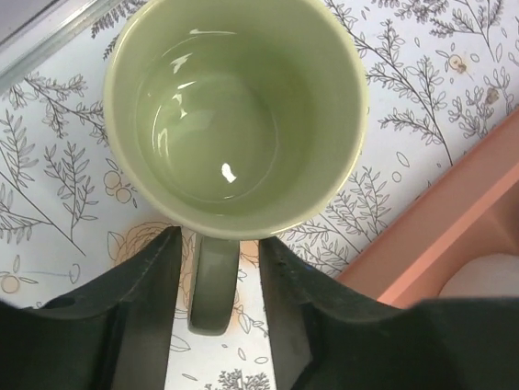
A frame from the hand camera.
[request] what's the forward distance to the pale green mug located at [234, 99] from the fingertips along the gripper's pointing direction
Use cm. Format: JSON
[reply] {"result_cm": 6.8}
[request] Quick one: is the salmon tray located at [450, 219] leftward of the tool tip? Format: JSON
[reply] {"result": false}
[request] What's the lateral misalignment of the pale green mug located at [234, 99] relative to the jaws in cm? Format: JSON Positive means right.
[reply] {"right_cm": 0.7}
